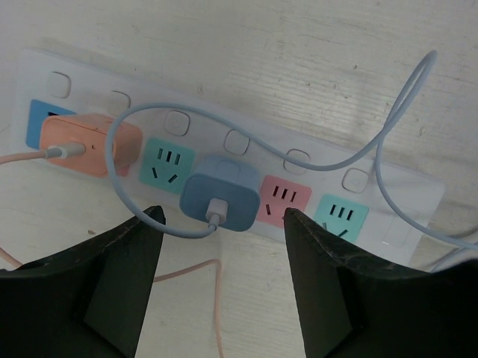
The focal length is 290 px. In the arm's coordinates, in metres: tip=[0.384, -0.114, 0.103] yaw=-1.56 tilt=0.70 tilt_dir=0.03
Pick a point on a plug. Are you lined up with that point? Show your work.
Plug: at (221, 186)
Spot straight below the gripper: (222, 214)
Error right in the image ≈ -0.001 m
Error up in the image ≈ 0.013 m
Image right, in the arm's axes = (cos(yaw), sin(yaw)) = (cos(-1.56), sin(-1.56)) = (0.011, -1.000)
Image up, in the arm's axes = (-sin(yaw), cos(yaw)) = (1.000, 0.011)
Move = error right × image right + error up × image up = -0.001 × (0.011, -1.000) + 0.013 × (1.000, 0.011) = (0.013, 0.001) m
Goal = tip + move = (0.384, -0.114) + (0.013, 0.001) = (0.397, -0.113) m
Length of the move = √(0.013² + 0.001²) = 0.013 m
Lined up (within 0.02 m)? 0.013 < 0.02, so yes
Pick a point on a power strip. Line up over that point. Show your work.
Power strip: at (344, 201)
Spot straight below the gripper: (222, 214)
Error right in the image ≈ 0.079 m
Error up in the image ≈ -0.006 m (as if seen from straight overhead; perspective puts the point's pixel above the landing spot)
Image right, in the arm's axes = (cos(yaw), sin(yaw)) = (cos(-1.56), sin(-1.56)) = (0.011, -1.000)
Image up, in the arm's axes = (-sin(yaw), cos(yaw)) = (1.000, 0.011)
Move = error right × image right + error up × image up = 0.079 × (0.011, -1.000) + (-0.006) × (1.000, 0.011) = (-0.005, -0.079) m
Goal = tip + move = (0.384, -0.114) + (-0.005, -0.079) = (0.379, -0.193) m
Length of the move = √((-0.005)² + (-0.079)²) = 0.079 m
Lined up already (within 0.02 m)? 0.079 ≥ 0.02, so no
